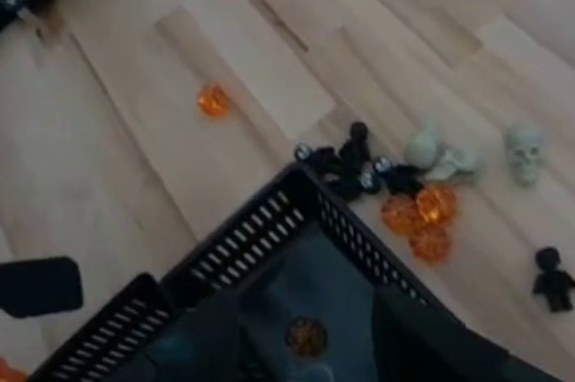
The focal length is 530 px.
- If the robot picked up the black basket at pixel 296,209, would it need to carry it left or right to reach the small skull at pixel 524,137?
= right
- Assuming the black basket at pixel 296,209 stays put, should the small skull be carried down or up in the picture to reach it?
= down
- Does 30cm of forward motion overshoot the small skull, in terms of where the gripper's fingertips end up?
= Yes
